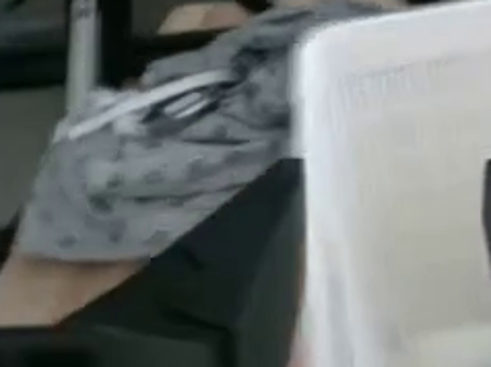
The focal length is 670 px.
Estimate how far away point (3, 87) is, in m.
0.776
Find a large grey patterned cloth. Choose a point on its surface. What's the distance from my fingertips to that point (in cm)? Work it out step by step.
Where the fingertips would meet: at (413, 201), depth ≈ 10.9 cm
Large grey patterned cloth: at (135, 178), depth ≈ 48.7 cm
Forward = object depth - fingertip depth = 48.7 - 10.9 = 37.8 cm
Right of the fingertips ≈ -16.6 cm
Down from the fingertips ≈ 4.8 cm
Total distance = √(forward² + right² + down²) = √(37.8² + (-16.6)² + 4.8²) = 41.6 cm
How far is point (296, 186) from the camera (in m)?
0.094
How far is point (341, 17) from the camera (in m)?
0.549
